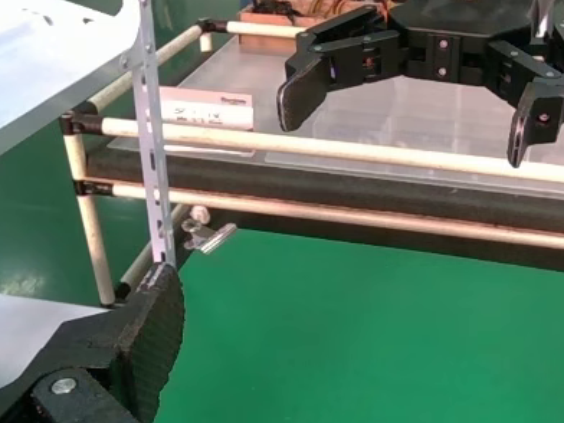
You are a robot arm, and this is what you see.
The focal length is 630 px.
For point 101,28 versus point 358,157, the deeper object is point 358,157.
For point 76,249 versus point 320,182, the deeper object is point 76,249.
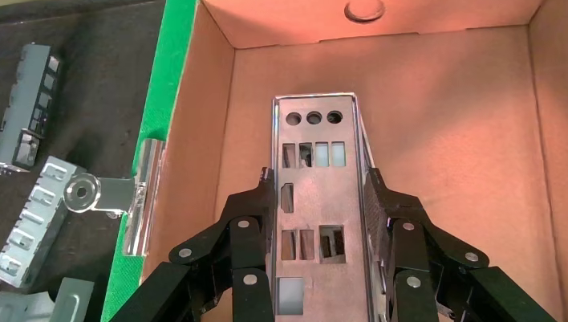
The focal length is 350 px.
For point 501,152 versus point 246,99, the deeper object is point 246,99.
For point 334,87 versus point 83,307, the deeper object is point 83,307.
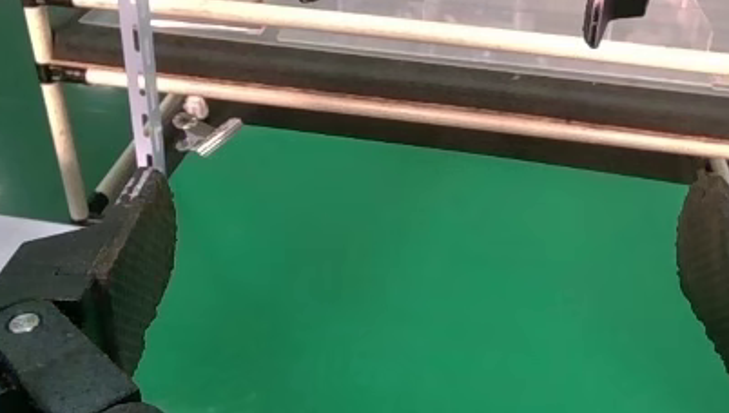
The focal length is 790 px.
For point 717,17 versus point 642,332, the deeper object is point 717,17.
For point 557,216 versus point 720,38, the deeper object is point 720,38.
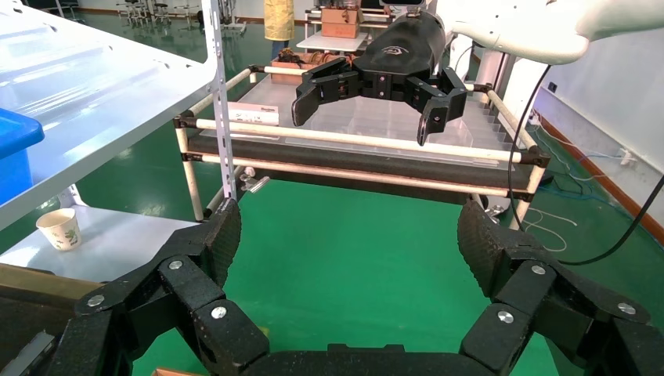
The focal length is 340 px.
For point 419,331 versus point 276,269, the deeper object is point 276,269.
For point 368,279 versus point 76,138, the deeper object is point 368,279.
